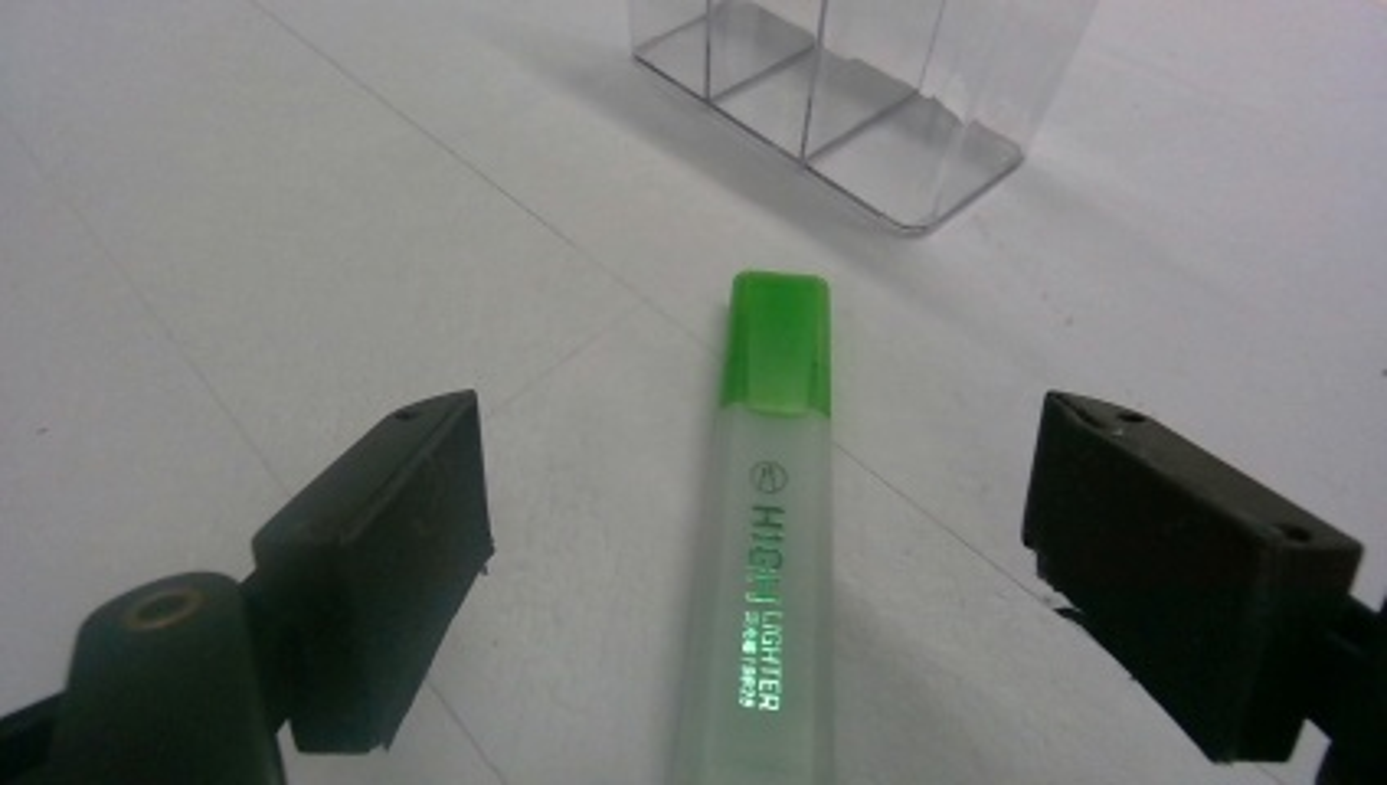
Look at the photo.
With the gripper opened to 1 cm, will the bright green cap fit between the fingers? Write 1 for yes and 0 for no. 0
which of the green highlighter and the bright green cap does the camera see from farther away The bright green cap, I'd say.
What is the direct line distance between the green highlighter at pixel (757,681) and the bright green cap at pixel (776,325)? It's about 7.8 cm.
